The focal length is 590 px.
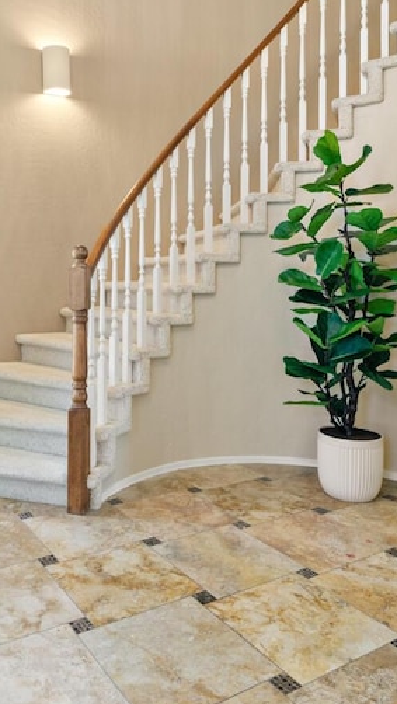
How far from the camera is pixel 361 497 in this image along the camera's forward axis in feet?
11.0

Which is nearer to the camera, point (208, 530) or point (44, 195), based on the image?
point (208, 530)

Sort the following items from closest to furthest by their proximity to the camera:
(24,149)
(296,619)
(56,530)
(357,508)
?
1. (296,619)
2. (56,530)
3. (357,508)
4. (24,149)

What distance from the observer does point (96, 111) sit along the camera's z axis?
429 cm

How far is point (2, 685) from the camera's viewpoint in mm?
1794

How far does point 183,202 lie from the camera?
4.25 m

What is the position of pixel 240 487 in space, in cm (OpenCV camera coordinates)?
(20, 73, 349)

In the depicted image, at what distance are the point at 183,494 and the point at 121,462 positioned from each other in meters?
0.37

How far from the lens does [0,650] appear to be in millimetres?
1943

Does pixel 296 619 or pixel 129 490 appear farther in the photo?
pixel 129 490

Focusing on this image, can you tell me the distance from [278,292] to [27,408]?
1.69m

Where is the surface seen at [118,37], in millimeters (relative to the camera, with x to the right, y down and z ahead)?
(-634, -2475, 4329)

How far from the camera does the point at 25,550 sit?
258 centimetres

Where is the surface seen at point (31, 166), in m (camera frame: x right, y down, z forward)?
(-1.22, -1.36, 4.02)

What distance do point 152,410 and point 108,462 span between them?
477mm

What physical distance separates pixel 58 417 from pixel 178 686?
1.71 m

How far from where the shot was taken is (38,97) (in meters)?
3.98

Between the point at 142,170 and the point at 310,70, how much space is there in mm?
1577

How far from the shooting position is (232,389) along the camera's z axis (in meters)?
3.79

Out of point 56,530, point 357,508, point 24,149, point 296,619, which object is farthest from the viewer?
point 24,149

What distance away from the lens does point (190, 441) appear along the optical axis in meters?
3.70

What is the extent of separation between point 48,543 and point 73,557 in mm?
173

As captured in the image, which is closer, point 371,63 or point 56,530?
point 56,530
